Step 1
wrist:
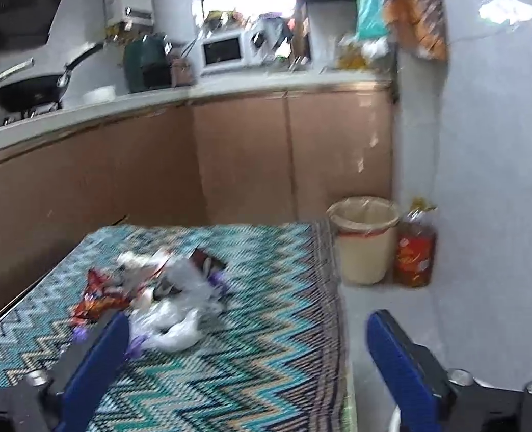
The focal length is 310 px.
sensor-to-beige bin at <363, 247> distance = 110.3 centimetres
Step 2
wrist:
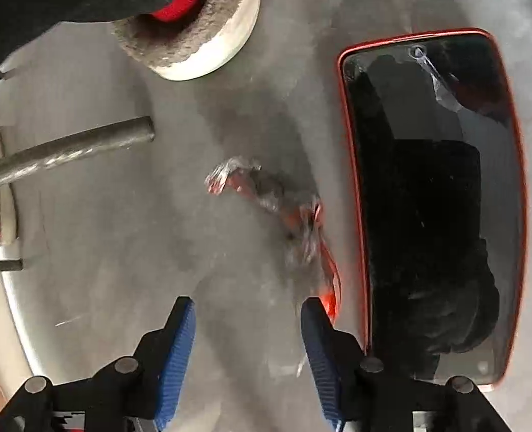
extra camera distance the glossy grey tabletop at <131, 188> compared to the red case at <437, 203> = 11.4 centimetres
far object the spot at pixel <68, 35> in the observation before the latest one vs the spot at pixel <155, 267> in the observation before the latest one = the spot at pixel <68, 35> in the observation before the latest one
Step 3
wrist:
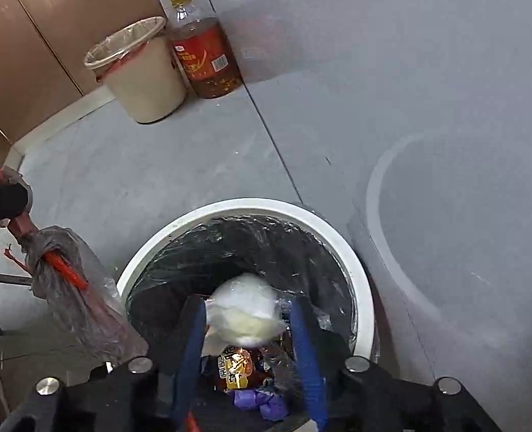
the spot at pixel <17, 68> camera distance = 83.1 centimetres
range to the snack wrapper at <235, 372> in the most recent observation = 32.2 centimetres
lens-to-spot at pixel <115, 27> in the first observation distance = 141.1 centimetres
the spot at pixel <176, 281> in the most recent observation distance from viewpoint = 34.9 centimetres
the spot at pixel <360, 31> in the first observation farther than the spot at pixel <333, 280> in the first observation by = 45.4 centimetres
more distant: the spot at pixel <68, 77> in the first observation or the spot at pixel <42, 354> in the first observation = the spot at pixel <68, 77> in the first observation
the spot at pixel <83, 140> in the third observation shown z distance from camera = 100.0 centimetres
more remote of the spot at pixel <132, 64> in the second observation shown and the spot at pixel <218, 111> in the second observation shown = the spot at pixel <132, 64> in the second observation shown
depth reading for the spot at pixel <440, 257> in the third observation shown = 12.2 centimetres
